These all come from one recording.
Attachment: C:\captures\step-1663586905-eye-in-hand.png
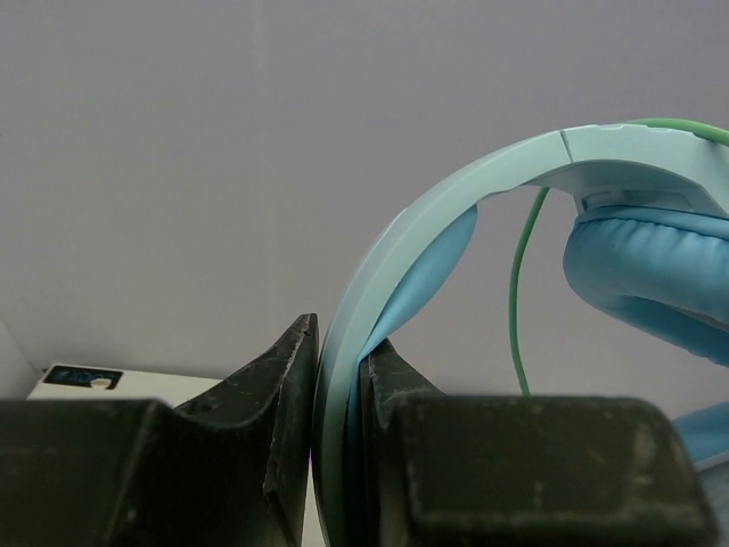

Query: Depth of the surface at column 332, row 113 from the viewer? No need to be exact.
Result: 43 cm
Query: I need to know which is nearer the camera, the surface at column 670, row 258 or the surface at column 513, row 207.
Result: the surface at column 670, row 258
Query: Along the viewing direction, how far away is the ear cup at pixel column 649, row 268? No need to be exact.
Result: 13 cm
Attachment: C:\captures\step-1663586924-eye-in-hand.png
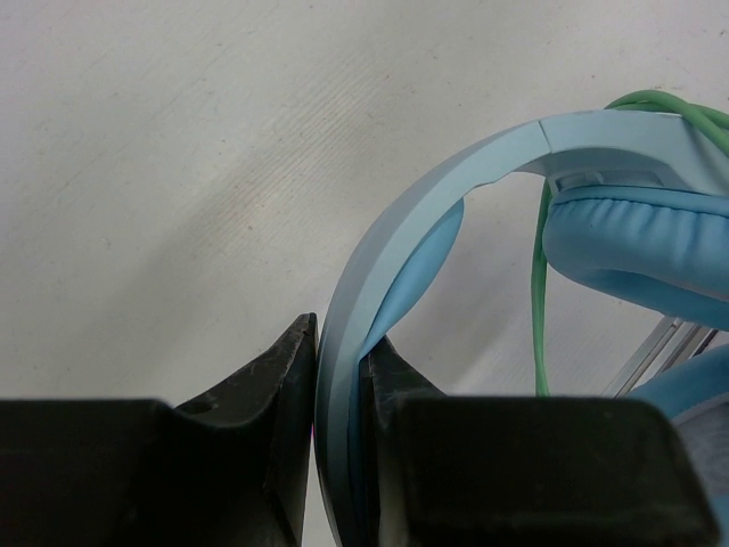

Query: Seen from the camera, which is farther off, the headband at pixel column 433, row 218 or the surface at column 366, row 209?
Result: the surface at column 366, row 209
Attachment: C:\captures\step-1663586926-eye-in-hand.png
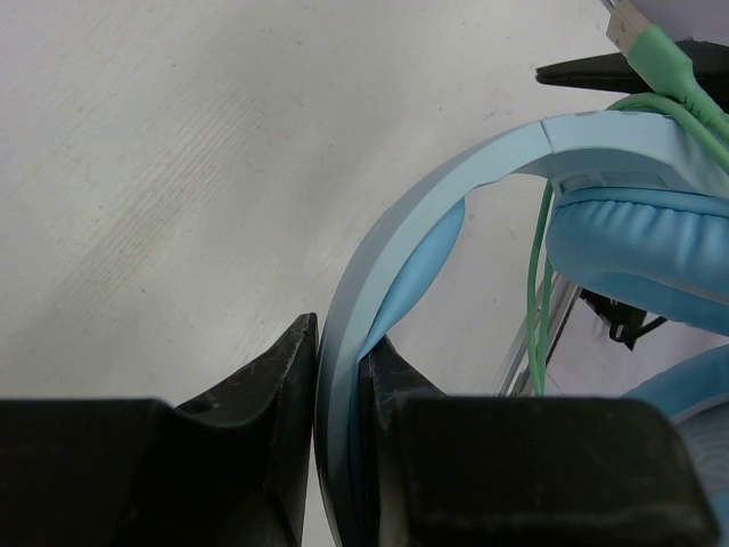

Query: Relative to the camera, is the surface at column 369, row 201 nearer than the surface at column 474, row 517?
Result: nope
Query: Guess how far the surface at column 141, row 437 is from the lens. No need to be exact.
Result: 4 cm
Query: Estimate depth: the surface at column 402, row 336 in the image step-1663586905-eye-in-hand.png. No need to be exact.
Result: 61 cm
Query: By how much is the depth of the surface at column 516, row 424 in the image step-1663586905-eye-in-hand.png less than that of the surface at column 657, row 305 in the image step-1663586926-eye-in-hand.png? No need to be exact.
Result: 11 cm
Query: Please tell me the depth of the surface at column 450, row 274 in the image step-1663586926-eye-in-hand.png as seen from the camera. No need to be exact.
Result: 40 cm
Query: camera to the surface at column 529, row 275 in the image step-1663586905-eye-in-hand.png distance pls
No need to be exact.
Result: 54 cm
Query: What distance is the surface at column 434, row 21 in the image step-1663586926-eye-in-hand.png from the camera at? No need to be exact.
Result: 40 cm
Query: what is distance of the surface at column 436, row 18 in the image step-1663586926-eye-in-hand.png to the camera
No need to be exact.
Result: 40 cm
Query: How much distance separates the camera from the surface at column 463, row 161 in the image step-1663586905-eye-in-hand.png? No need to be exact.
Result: 45 cm
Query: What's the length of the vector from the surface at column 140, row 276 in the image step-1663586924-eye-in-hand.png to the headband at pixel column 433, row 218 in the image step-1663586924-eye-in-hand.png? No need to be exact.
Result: 23 cm
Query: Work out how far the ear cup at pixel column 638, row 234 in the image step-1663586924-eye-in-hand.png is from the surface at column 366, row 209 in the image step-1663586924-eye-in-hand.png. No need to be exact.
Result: 20 cm
